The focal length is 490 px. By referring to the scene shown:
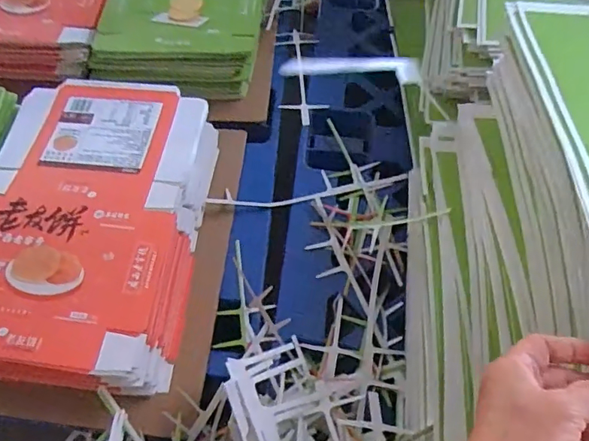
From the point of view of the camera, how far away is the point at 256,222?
32.04 inches

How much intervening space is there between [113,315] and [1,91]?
1.535 ft

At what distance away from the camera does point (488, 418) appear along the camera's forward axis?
0.318 metres

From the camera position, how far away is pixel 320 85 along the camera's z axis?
100.7cm

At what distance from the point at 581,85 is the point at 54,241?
2.034ft

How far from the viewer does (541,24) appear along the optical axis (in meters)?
0.588

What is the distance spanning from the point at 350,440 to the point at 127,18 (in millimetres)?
791

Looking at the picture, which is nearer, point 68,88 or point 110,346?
point 110,346

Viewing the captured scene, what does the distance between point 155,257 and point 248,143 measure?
37.5 centimetres

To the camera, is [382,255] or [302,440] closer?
[302,440]

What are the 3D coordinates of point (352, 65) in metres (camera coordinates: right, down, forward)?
(0.077, -0.211, 0.690)

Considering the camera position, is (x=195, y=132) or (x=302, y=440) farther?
(x=195, y=132)

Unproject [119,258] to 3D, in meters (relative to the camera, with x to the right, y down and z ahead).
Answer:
(-0.223, 0.049, 0.605)

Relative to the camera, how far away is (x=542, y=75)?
0.526 m

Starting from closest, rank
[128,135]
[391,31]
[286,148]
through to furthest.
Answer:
[128,135], [286,148], [391,31]

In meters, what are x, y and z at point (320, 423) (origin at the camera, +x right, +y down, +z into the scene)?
(0.031, 0.259, 0.620)

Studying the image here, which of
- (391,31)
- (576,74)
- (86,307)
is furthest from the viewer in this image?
(391,31)

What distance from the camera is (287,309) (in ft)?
2.410

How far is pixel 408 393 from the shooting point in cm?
64.7

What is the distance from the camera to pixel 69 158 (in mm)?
697

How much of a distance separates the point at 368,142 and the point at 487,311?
0.477m

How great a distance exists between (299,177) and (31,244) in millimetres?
456

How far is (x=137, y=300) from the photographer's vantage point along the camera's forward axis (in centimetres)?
58.9
